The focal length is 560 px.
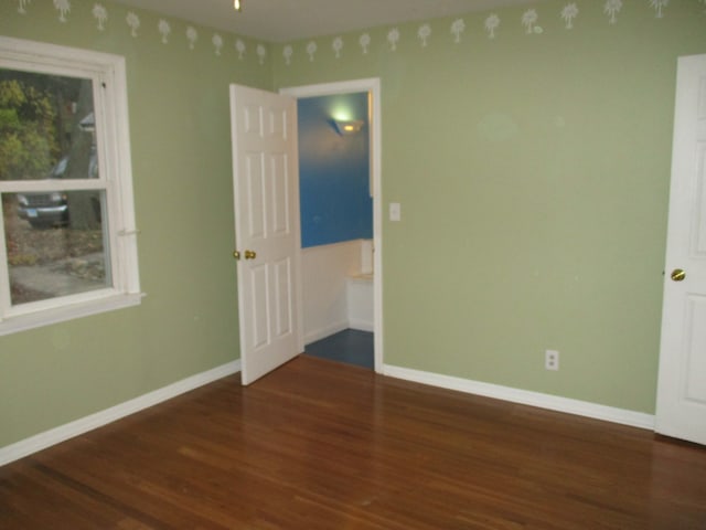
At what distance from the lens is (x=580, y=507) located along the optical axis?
2.47 m

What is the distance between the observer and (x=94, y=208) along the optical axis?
3.28 metres

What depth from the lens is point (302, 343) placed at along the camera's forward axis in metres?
4.65

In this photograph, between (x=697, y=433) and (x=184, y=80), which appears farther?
(x=184, y=80)

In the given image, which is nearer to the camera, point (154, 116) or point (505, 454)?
point (505, 454)

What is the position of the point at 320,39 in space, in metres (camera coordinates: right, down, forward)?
(-0.24, -1.64, 4.06)

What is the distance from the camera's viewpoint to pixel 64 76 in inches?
121

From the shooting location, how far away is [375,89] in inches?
153

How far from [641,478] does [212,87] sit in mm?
3470

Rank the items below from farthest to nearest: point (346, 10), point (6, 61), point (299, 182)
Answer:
point (299, 182) > point (346, 10) > point (6, 61)

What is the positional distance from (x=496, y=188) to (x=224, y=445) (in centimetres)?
224

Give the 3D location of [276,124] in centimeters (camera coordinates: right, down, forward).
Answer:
(-56, -102, 405)

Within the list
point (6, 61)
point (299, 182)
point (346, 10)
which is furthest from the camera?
point (299, 182)

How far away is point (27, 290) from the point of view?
3010mm

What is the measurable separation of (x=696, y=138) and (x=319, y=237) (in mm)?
3022

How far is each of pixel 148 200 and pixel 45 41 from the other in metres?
1.01

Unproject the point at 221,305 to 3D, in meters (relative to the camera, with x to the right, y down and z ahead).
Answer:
(-0.97, 0.30, 4.10)

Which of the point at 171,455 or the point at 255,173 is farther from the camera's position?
the point at 255,173

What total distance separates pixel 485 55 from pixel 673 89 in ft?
3.53

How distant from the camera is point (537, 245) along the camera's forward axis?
3.42 m

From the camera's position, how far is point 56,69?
118 inches

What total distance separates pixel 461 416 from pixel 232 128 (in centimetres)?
233

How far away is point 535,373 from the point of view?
354 centimetres
